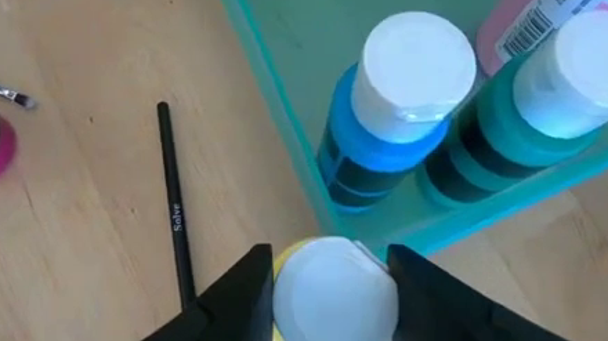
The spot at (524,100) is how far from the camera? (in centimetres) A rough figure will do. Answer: 12 centimetres.
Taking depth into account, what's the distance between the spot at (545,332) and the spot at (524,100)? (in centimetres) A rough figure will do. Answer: 8 centimetres.
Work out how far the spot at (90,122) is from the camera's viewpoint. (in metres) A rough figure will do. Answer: 0.20 metres.
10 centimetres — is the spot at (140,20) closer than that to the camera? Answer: No.
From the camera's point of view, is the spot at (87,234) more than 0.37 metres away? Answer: No.
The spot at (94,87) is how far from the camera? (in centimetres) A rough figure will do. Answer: 21 centimetres.
